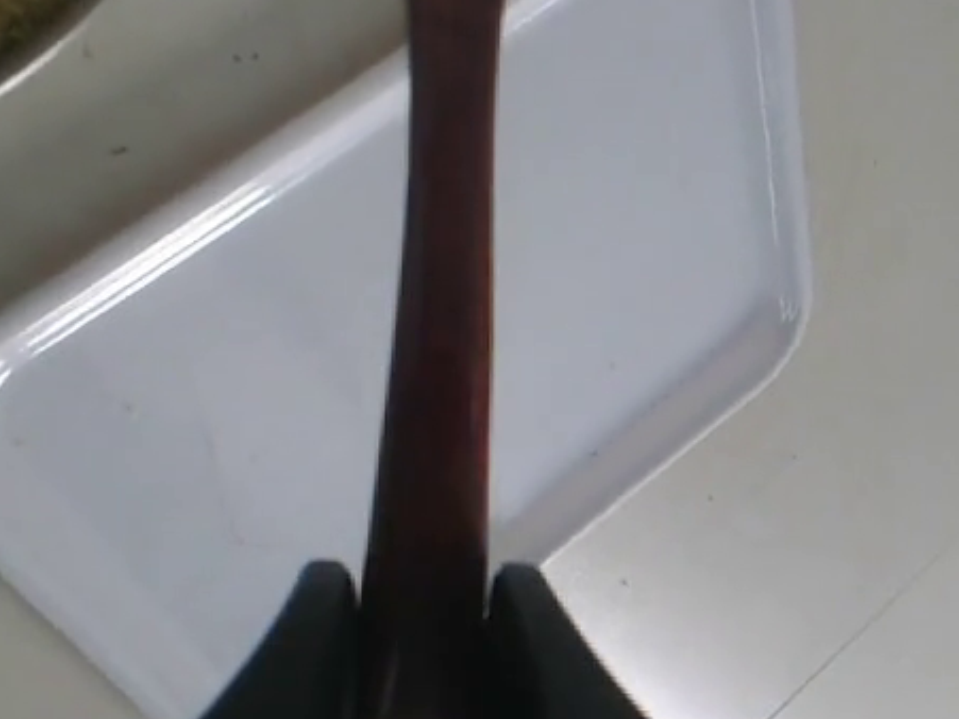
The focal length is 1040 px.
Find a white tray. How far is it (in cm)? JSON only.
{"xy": [149, 441], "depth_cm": 26.6}
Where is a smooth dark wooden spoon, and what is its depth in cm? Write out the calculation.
Location: (424, 583)
Opposite edges: (390, 374), (490, 380)
Apparent span = √((490 - 390)² + (380 - 374)²) = 100 px
Actual span ≈ 1.1 cm
Distance from the camera = focal length · actual span / apparent span = 1040 · 1.1 / 100 = 11.4 cm
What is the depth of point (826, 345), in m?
0.425
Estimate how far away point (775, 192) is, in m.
0.353
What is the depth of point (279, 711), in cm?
8.5
